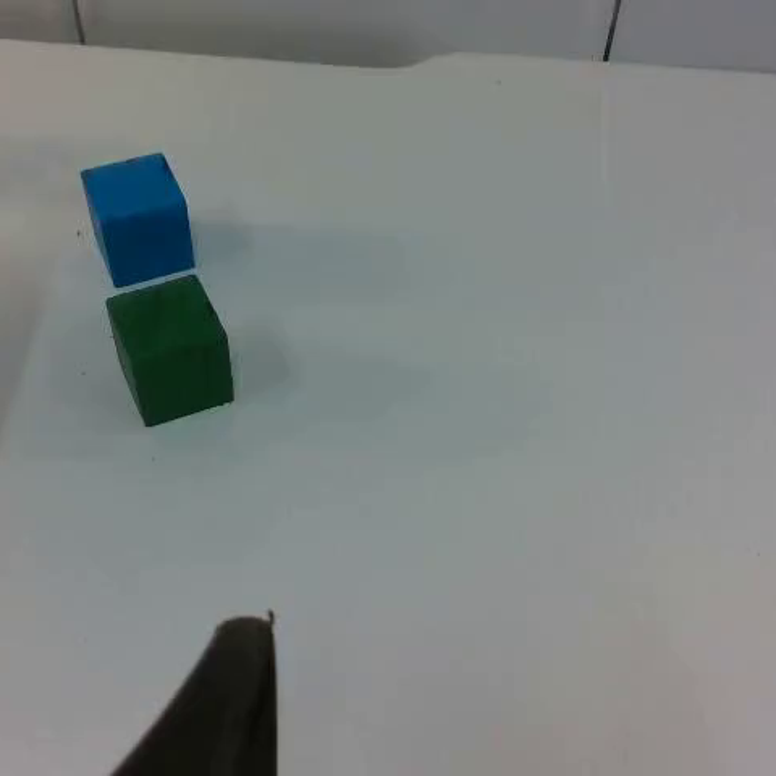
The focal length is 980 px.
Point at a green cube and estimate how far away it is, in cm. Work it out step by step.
Location: (170, 338)
Opposite edges: (153, 286), (192, 412)
Size in the image = sqrt((192 - 153)^2 + (412 - 286)^2) = 132 px
Actual size ≈ 6.7 cm
Distance = focal length * actual size / size in the image = 980 * 6.7 / 132 = 49.7 cm
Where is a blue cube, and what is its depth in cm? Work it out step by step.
Location: (134, 198)
Opposite edges: (94, 230), (187, 208)
Size in the image = sqrt((187 - 94)^2 + (230 - 208)^2) = 96 px
Actual size ≈ 5.2 cm
Distance = focal length * actual size / size in the image = 980 * 5.2 / 96 = 53.1 cm
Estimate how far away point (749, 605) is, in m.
0.436
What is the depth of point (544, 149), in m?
0.655
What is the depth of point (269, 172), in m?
0.644
